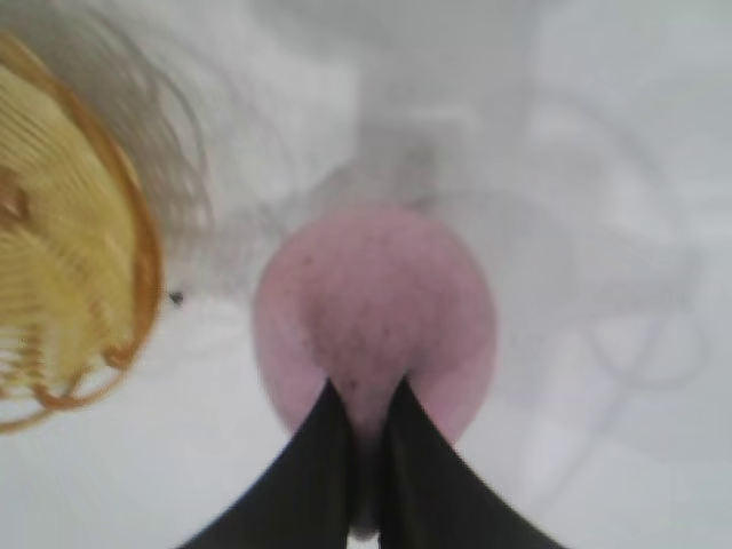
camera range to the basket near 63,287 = 6.8 in
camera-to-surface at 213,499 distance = 8.6 in
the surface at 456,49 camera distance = 5.9 in
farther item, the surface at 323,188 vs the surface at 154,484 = the surface at 154,484
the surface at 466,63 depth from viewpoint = 5.9 in
